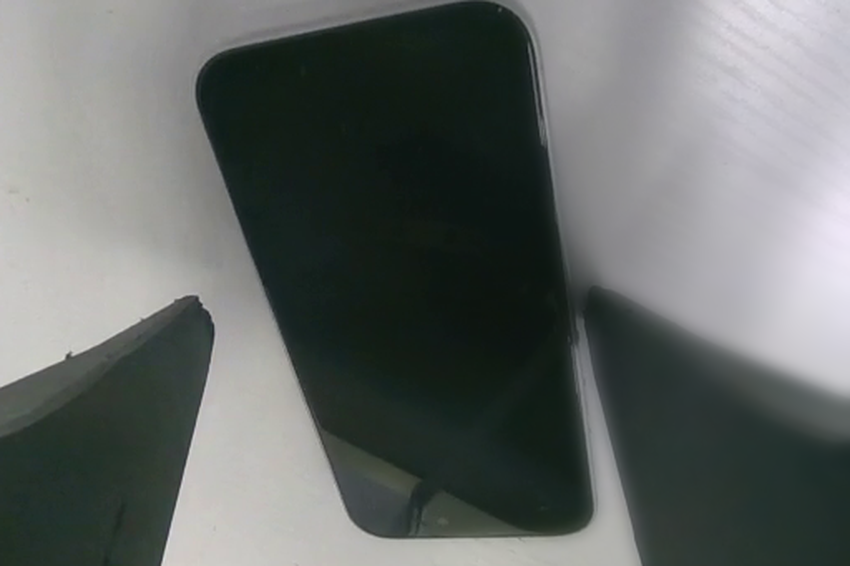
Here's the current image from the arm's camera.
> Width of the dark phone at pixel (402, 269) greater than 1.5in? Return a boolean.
True
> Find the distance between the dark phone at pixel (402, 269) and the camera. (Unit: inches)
5.8
